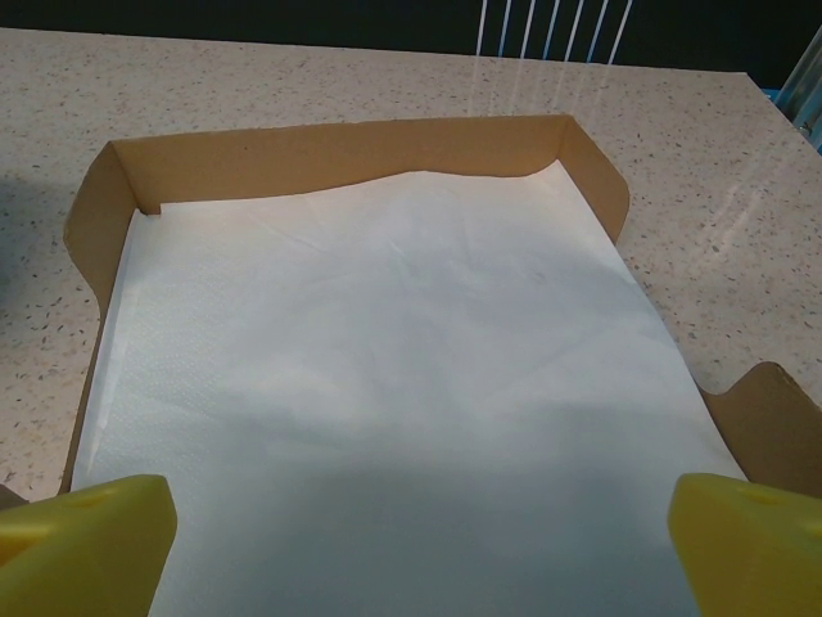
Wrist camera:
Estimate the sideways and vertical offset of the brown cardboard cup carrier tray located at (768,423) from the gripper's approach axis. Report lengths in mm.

right: 106, down: 24

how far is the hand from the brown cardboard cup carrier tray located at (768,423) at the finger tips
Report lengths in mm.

120

